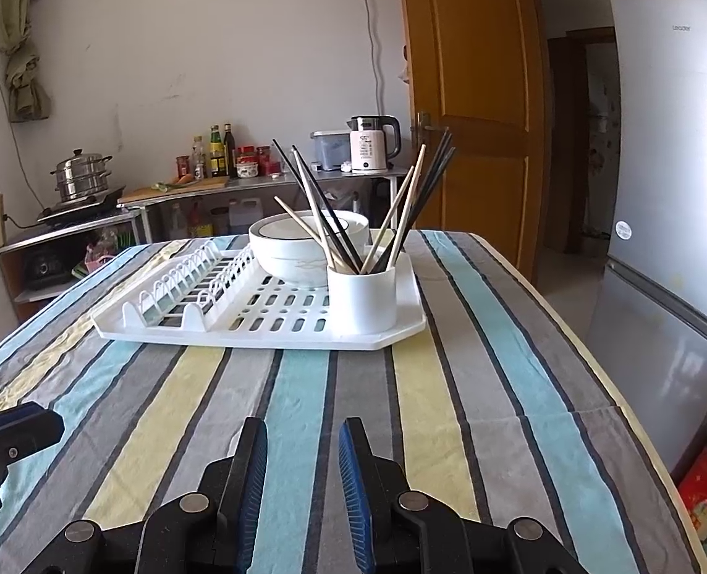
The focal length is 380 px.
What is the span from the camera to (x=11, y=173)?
1.182m

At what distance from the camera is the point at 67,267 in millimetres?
1336

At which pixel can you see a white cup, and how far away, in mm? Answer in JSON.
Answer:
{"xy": [360, 300], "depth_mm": 352}

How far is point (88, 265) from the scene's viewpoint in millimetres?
1271

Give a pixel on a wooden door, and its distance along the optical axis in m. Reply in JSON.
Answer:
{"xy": [469, 74], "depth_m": 1.494}

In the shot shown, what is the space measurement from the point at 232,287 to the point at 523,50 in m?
1.898

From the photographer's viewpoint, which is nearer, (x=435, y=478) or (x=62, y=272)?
(x=435, y=478)

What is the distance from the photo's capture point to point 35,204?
4.658 ft

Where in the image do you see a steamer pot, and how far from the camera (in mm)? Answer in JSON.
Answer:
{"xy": [79, 173], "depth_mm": 1257}

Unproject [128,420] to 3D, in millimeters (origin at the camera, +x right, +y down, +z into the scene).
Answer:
(-182, 106, 256)

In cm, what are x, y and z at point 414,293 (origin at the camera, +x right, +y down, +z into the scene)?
(7.2, 0.7, 44.2)

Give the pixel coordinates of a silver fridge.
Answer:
(691, 185)

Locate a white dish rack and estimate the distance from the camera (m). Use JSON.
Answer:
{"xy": [253, 341], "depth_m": 0.345}

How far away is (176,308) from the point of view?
0.440 metres

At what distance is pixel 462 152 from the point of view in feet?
5.349

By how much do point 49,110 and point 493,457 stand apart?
221.4 cm

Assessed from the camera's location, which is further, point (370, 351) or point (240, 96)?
point (240, 96)

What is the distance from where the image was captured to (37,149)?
4.510 ft

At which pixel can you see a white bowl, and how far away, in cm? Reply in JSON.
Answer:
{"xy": [290, 256], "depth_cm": 43.4}

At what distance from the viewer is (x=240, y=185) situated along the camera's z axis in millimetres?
1359

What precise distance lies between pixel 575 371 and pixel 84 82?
7.075ft

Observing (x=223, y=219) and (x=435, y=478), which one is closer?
(x=435, y=478)

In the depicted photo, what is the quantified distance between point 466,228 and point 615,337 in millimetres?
1016
